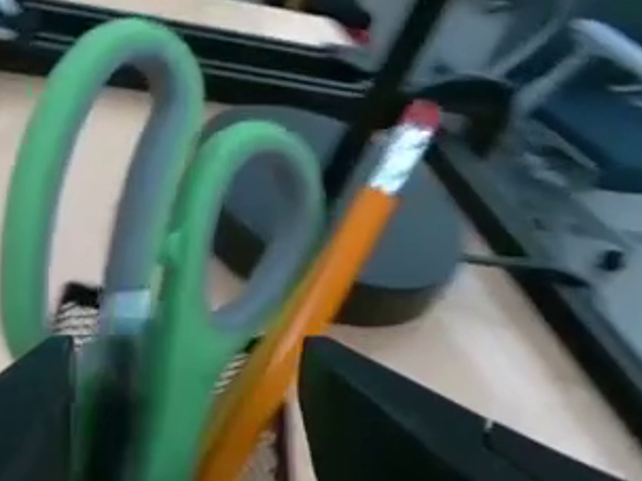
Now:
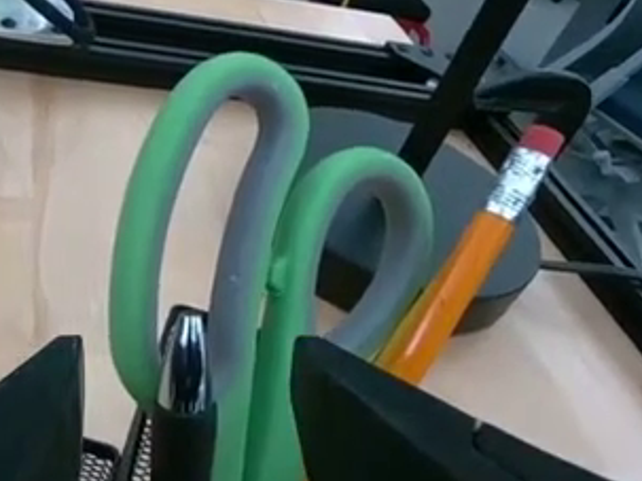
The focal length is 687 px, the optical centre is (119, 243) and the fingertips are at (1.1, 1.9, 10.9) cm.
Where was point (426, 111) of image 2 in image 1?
[358, 109]
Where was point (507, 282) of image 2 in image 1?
[427, 273]
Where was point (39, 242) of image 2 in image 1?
out of view
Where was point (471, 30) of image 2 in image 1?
[402, 33]
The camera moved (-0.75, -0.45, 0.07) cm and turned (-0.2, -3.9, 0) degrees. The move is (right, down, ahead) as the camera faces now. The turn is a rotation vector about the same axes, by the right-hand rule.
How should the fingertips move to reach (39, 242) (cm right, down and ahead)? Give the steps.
In image 1: out of view, so can't triangulate
Depth by eye ≈ 30.8 cm
Right of the camera = (x − centre x) × depth ÷ focal length = (39 − 119) × 30.8 ÷ 687 = -3.6 cm
Down from the camera = (y − centre y) × depth ÷ focal length = (242 − 243) × 30.8 ÷ 687 = 0.0 cm
Offset = (right, down, depth) − fingertips = (-3.6, 0.0, 30.8) − (1.1, 1.9, 10.9) = (-4.7, -1.9, 19.9) cm
Between the fingers? no
